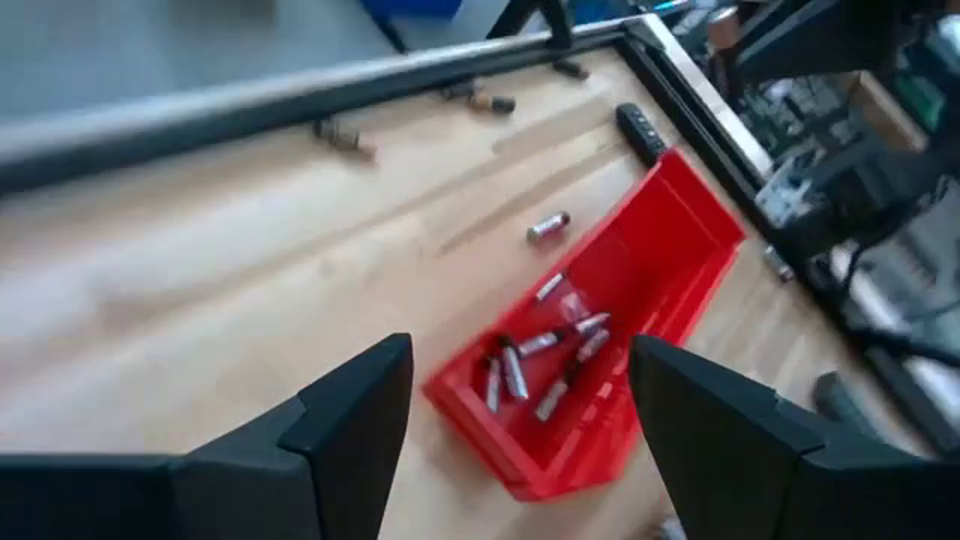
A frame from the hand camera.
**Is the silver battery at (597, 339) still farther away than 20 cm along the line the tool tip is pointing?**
Yes

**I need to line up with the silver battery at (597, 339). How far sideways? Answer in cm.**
right: 8.4

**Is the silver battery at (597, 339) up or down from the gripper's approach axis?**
down

